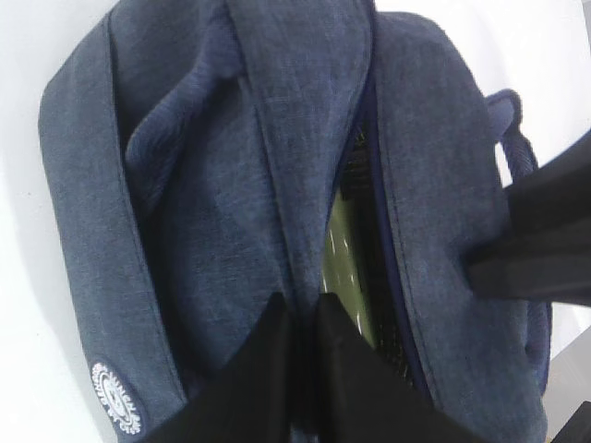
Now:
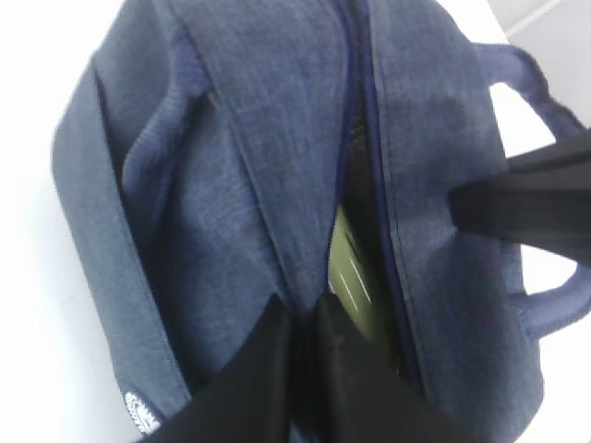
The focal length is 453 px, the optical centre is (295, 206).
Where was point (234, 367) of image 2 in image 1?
on the gripper
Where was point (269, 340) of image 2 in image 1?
on the gripper
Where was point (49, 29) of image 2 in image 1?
out of view
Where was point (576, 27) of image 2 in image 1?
out of view
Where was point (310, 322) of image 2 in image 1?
on the gripper
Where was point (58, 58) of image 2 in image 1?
out of view
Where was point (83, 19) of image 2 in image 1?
out of view
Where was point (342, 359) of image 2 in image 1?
on the gripper
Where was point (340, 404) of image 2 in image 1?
on the gripper
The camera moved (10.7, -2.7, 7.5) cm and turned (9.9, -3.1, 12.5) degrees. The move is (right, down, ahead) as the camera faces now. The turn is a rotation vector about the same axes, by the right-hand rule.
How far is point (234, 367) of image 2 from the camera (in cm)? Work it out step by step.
Same point in image 1: it moves with the camera, so can't triangulate
Depth ~ 8.2 cm
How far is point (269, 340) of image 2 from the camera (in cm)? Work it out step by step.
Same point in image 1: it moves with the camera, so can't triangulate
Depth ~ 9.1 cm
